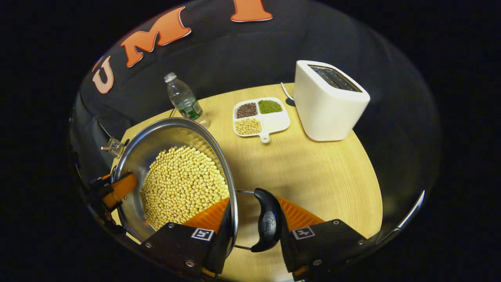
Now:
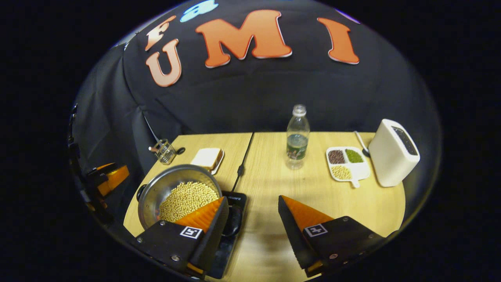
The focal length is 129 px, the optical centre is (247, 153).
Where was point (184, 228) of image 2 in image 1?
on the gripper
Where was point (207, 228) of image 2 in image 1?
on the gripper
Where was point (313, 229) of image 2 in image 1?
on the gripper
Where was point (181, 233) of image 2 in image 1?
on the gripper
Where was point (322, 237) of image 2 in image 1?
on the gripper
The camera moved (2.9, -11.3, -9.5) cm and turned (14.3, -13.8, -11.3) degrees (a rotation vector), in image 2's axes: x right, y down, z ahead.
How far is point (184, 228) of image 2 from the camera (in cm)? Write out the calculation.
Same point in image 1: it moves with the camera, so can't triangulate
Depth ≈ 6.7 cm
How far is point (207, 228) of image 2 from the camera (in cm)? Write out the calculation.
Same point in image 1: it moves with the camera, so can't triangulate
Depth ≈ 8.0 cm
